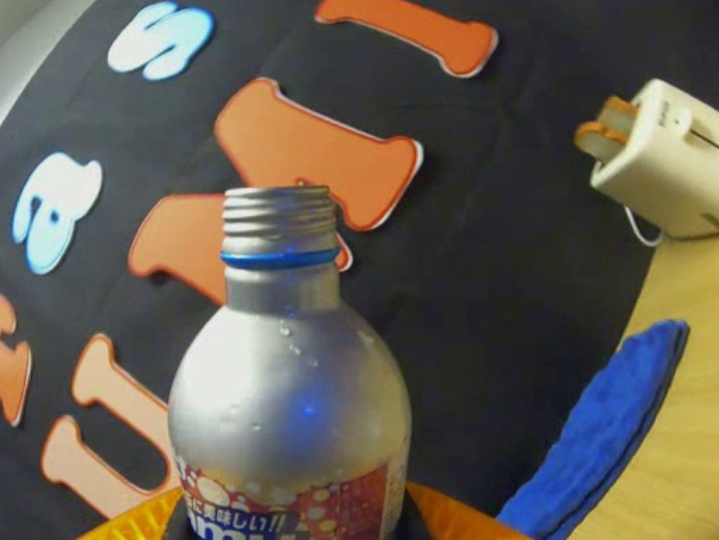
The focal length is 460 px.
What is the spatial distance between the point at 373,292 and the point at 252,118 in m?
0.318

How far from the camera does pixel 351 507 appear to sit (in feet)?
0.293

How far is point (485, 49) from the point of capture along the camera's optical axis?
570 millimetres

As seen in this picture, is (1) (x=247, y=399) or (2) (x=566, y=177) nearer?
(1) (x=247, y=399)

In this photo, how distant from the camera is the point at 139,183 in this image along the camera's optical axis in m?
0.592

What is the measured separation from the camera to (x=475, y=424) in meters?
0.488

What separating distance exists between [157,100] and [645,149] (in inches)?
26.69

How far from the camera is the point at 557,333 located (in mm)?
510

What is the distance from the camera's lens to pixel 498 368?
49.9 centimetres

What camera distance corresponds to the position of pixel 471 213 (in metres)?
0.530

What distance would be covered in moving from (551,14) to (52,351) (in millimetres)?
975

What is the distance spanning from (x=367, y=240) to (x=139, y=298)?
12.38 inches

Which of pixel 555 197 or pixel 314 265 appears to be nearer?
pixel 314 265

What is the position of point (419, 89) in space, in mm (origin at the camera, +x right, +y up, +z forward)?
(90, 279, 566)

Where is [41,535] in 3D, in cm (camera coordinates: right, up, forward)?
(-50.9, -50.2, 47.7)

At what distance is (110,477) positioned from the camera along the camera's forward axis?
0.500 metres

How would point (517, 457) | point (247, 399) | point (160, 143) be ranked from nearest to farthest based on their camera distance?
1. point (247, 399)
2. point (517, 457)
3. point (160, 143)

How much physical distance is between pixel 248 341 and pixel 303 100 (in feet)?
1.830

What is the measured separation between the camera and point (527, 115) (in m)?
0.556

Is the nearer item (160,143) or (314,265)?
(314,265)

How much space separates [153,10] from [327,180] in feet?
2.065

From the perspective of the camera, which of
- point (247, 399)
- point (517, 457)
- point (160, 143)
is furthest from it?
point (160, 143)

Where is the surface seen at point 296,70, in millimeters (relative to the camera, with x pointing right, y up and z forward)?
(-80, 329, 589)
